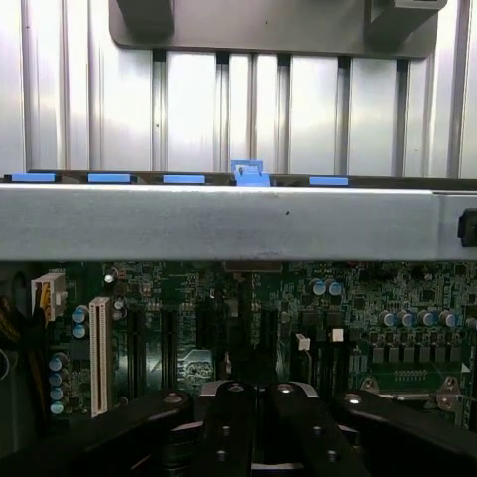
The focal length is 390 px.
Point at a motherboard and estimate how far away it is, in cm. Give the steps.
Position in the image: (391, 330)
Edges: (49, 343), (475, 343)
Apparent span = 475 - 49 = 426 px
Actual span ≈ 27.4 cm
Distance = focal length * actual span / apparent span = 390 * 27.4 / 426 = 25.1 cm
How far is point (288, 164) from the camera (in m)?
0.256
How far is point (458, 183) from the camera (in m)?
0.249
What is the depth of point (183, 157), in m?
0.252
